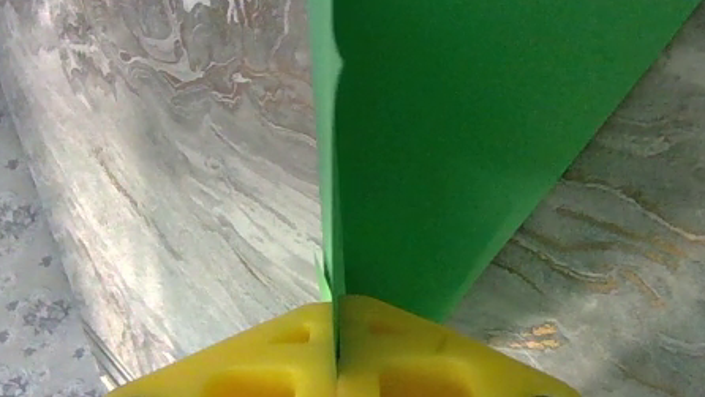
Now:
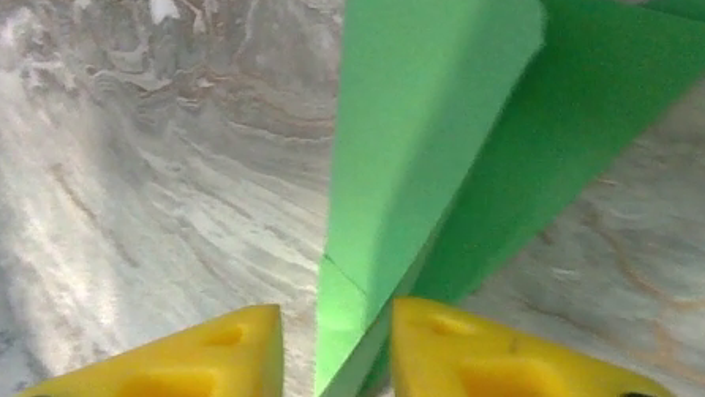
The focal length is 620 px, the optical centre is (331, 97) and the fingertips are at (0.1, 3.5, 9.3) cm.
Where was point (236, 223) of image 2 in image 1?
[277, 230]
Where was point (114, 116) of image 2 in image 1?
[150, 105]
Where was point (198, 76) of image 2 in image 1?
[233, 70]
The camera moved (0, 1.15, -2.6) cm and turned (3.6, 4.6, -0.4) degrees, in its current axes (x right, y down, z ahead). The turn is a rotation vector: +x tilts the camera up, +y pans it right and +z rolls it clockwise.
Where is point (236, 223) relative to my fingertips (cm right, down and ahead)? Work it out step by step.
In image 1: (277, 230)
Lens distortion: small
Without the rotation = (277, 230) rotated by (-3.6, -4.6, 0.4) degrees = (224, 272)
Shift in y = 272 - 223 = 49 px
Pixels from centre = 272 - 97 = 175 px
Depth = (focal length × move down - pixels from centre × move ahead) / shift = (620 × 1.15 - 175 × (-2.6)) / 49 = (713 - (-455)) / 49 = 1168 / 49 = 23.8 cm
Right of the camera = (x - centre x) × depth / focal length = (236 - 331) × 23.8 / 620 = -3.6 cm
Down from the camera = (y - centre y) × depth / focal length = (223 - 97) × 23.8 / 620 = 4.8 cm
From the fingertips = (right, down, depth) - fingertips = (-3.6, 4.8, 23.8) - (0.1, 3.5, 9.3) = (-3.7, 1.3, 14.5) cm
Between the fingers? no
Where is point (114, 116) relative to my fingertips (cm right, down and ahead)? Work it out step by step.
In image 1: (150, 105)
Lens distortion: small
Without the rotation = (150, 105) rotated by (-3.6, -4.6, 0.4) degrees = (94, 143)
Shift in y = 143 - 116 = 27 px
Pixels from centre = 143 - 97 = 46 px
Depth = (focal length × move down - pixels from centre × move ahead) / shift = (620 × 1.15 - 46 × (-2.6)) / 27 = (713 - (-119.6)) / 27 = 832.6 / 27 = 30.8 cm
Right of the camera = (x - centre x) × depth / focal length = (114 - 331) × 30.8 / 620 = -10.8 cm
Down from the camera = (y - centre y) × depth / focal length = (116 - 97) × 30.8 / 620 = 0.9 cm
From the fingertips = (right, down, depth) - fingertips = (-10.8, 0.9, 30.8) - (0.1, 3.5, 9.3) = (-10.9, -2.6, 21.5) cm
Between the fingers? no
